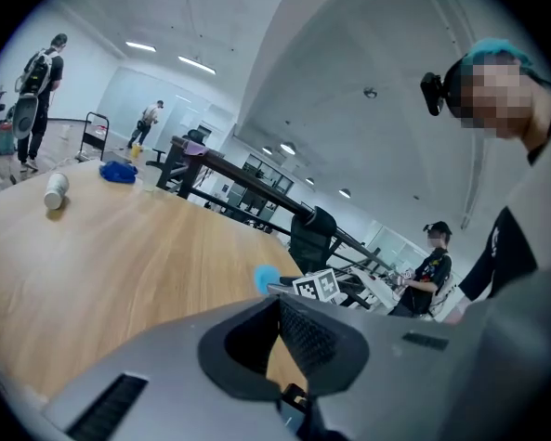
Query: How far back from the lens is the spot at x=230, y=117? Answer in a sentence.
Result: I'd estimate 423.1cm.
Query: Depth of the ball @ x=267, y=277 from the viewer? Tell me briefly.
Result: 45.0cm, roughly.
Query: Depth of the spot at x=286, y=266 from the viewer? Tell me briefly.
Result: Around 65.1cm.
Query: Any idea how far the spot at x=219, y=110 is from the ball @ x=267, y=277? Answer in a sentence.
Result: That's roughly 570.9cm.
Query: Along the viewing direction, how far away is the spot at x=145, y=232? Tell me briefly.
Result: About 32.3cm from the camera.
Query: What's the depth to the spot at x=304, y=228? Tell me briefly.
Result: Close to 89.9cm.
Query: The spot at x=230, y=117 to the spot at x=225, y=129, how far? Tell me briefly.
Result: ~47.9cm
Query: I'd like the distance from the camera to the spot at x=225, y=129. Tell me briefly.
Result: Depth: 436.5cm.
